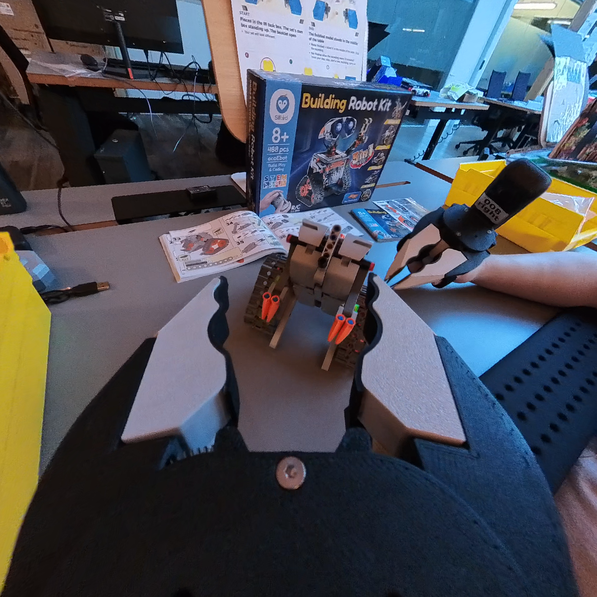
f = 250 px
true distance the spot at <37, 229> to the spot at <585, 7>: 7.604 m
viewer distance to the spot at <585, 7>: 3.975 m
depth at the spot at <595, 288>: 0.388 m
depth of the spot at <132, 72>: 1.187 m
